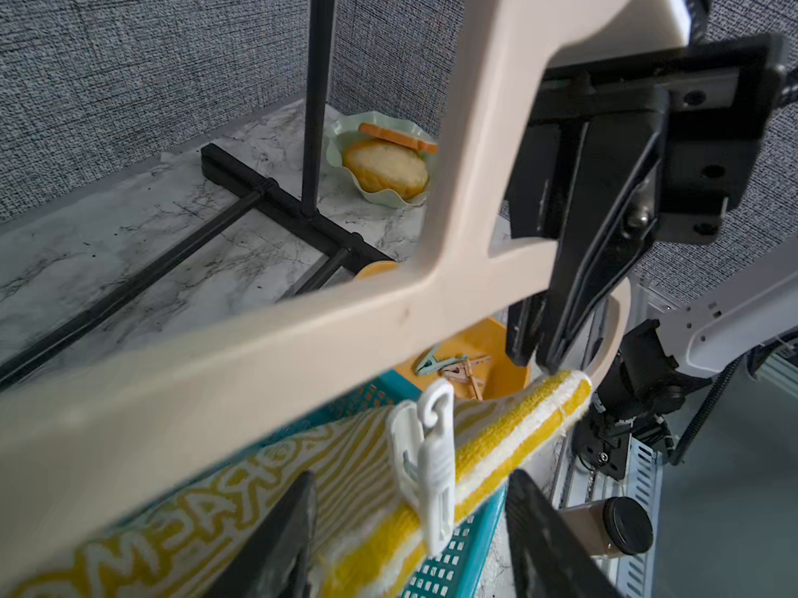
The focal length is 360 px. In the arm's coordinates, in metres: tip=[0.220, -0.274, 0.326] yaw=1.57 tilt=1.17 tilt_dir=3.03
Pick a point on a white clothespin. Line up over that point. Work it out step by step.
White clothespin: pixel (429, 502)
Going straight down, the gripper lands at: (407, 485)
Offset right in the image ≈ 0.004 m
Offset up in the image ≈ -0.005 m
Image right, in the arm's axes = (cos(yaw), sin(yaw)) = (cos(1.57), sin(1.57)) = (0.001, 1.000)
Image up, in the arm's axes = (-sin(yaw), cos(yaw)) = (-1.000, 0.001)
Move = offset right × image right + offset up × image up = 0.004 × (0.001, 1.000) + (-0.005) × (-1.000, 0.001) = (0.005, 0.004) m
New position = tip + move = (0.220, -0.274) + (0.005, 0.004) = (0.225, -0.270) m
Distance to move = √(0.005² + 0.004²) = 0.006 m
Lined up to begin with (within 0.02 m)? 0.006 < 0.02, so yes
